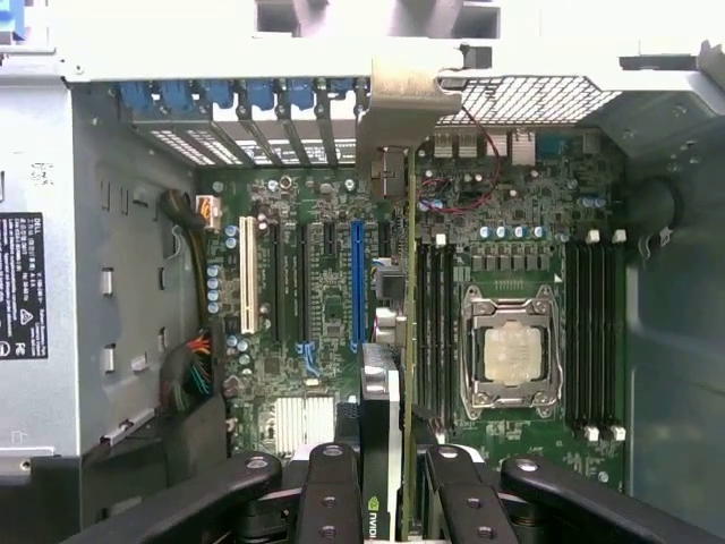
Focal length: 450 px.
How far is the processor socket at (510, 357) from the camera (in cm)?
34.2
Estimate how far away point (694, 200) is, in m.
0.271
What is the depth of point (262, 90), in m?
0.216
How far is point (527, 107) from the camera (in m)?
0.271
